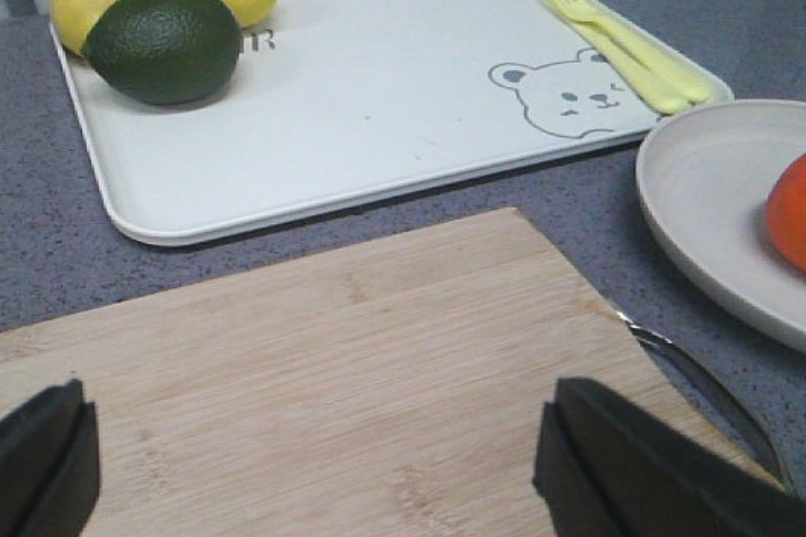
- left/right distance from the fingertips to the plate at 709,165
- 21.8 cm to the right, more or less.
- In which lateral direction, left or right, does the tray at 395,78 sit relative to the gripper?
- Right!
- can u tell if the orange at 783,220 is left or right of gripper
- Right, that's it.
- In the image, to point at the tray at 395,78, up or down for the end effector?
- Nudge it up.
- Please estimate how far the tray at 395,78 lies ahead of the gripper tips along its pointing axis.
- It's 38.7 cm.
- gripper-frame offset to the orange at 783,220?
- It's 21.7 cm to the right, 3.4 cm down and 23.2 cm forward.
